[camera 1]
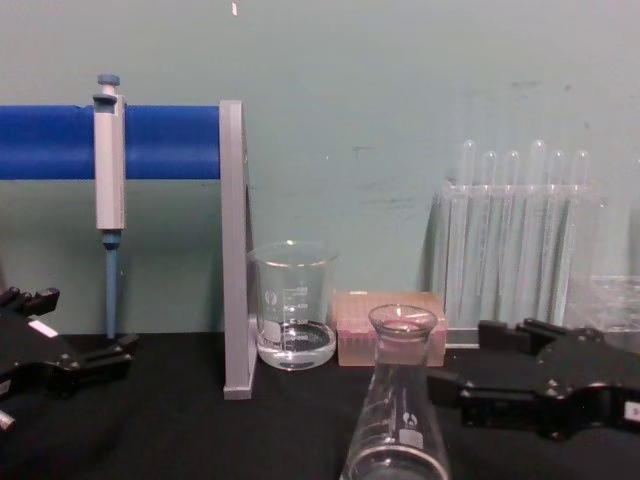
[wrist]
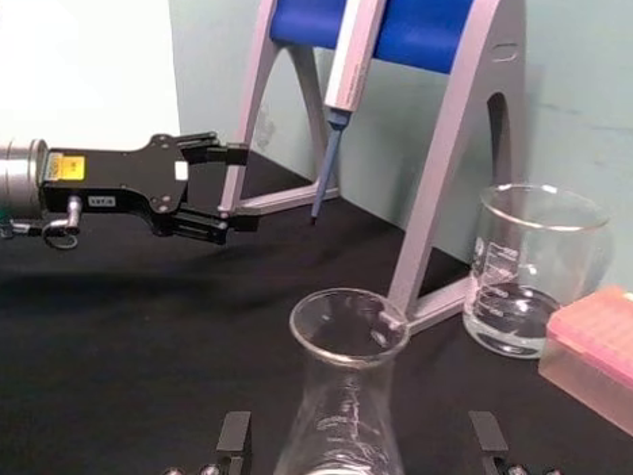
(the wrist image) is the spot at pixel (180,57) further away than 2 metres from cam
Nope
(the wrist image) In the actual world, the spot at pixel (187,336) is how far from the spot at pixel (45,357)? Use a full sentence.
As the crow flies, the spot at pixel (187,336) to the spot at pixel (45,357) is 0.104 metres.
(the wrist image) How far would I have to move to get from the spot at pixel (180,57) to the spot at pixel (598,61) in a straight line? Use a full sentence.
The distance of the spot at pixel (180,57) from the spot at pixel (598,61) is about 0.847 metres.
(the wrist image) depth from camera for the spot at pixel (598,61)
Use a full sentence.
The spot at pixel (598,61) is at a depth of 0.407 metres.
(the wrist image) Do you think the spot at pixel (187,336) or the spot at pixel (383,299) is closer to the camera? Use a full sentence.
Between the spot at pixel (383,299) and the spot at pixel (187,336), the nearer to the camera turns out to be the spot at pixel (383,299).
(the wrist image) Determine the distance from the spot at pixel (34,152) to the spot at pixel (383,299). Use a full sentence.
Between the spot at pixel (34,152) and the spot at pixel (383,299), the distance is 0.277 metres.
